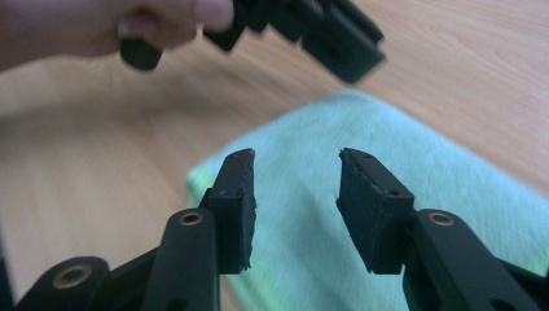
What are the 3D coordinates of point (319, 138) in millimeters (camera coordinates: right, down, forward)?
(26, -10, 164)

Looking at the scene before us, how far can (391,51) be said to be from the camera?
228 millimetres

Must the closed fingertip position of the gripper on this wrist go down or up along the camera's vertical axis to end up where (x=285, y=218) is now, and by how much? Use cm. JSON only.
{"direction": "down", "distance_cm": 2.5}

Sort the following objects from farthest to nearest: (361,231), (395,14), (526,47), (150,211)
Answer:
(395,14)
(526,47)
(150,211)
(361,231)

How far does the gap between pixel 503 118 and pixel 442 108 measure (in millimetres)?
35

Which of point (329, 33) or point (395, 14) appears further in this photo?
point (395, 14)

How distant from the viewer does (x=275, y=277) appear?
0.407 feet

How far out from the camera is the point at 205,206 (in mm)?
79

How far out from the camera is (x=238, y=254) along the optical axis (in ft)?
0.240

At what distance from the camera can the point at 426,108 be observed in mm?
186

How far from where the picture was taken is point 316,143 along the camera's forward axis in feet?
0.534

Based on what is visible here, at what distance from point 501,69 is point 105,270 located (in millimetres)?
262

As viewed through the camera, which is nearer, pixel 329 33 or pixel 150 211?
pixel 329 33

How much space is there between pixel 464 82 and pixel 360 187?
0.560 ft

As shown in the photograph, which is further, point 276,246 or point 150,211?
point 150,211

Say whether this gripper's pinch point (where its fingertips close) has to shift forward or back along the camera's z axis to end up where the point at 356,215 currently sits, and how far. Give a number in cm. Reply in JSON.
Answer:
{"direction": "back", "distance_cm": 2.7}

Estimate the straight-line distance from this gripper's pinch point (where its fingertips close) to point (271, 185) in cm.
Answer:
4.3

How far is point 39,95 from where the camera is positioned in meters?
0.239

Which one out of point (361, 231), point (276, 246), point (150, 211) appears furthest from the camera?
point (150, 211)

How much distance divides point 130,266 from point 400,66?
0.221 metres

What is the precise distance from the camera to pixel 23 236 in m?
0.157

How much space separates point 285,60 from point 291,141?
0.098 metres

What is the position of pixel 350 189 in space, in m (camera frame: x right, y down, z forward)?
(0.024, 0.011, 0.090)

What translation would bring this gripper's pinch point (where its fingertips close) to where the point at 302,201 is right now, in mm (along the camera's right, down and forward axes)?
(6, 17, 33)

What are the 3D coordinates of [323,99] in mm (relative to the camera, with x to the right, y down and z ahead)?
(32, -37, 185)

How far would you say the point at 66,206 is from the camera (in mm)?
167

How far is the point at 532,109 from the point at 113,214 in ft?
0.868
